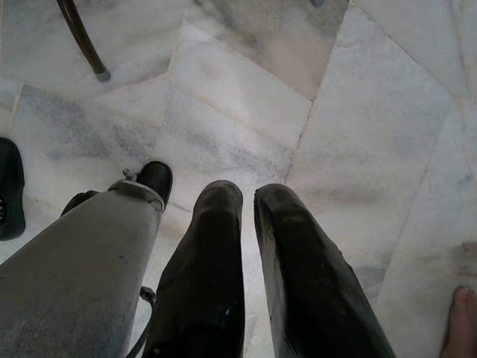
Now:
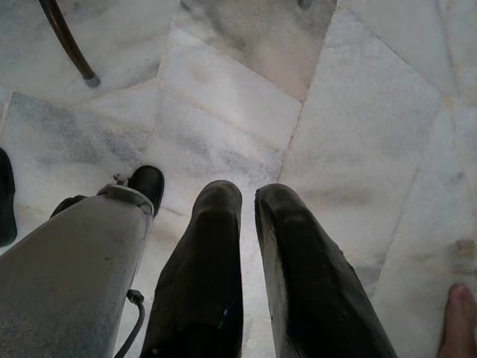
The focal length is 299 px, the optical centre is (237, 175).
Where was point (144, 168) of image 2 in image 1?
[153, 163]
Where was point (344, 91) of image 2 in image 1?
[354, 90]
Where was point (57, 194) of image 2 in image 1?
[66, 188]
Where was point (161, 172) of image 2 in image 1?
[169, 168]
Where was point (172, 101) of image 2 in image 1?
[182, 97]
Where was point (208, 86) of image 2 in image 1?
[218, 82]
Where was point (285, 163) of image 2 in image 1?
[293, 162]
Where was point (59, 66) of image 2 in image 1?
[70, 59]
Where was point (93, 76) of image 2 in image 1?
[104, 70]
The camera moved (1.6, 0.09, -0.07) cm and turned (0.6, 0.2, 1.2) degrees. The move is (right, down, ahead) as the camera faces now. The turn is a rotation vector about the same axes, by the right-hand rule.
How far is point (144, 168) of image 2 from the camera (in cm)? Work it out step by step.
Match in image 1: (153, 163)
Lens distortion: small
Without the rotation = (153, 163) rotated by (-0.6, -0.2, -1.2) degrees = (152, 168)
Parallax in x = 152 - 144 = 8 px, too small to triangulate
Depth ~ 62.1 cm
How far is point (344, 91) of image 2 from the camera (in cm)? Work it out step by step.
Match in image 1: (354, 90)
Lens distortion: small
Without the rotation = (354, 90) rotated by (-0.6, -0.2, -1.2) degrees = (351, 91)
Parallax in x = 351 - 344 = 7 px, too small to triangulate
Depth ~ 67.7 cm
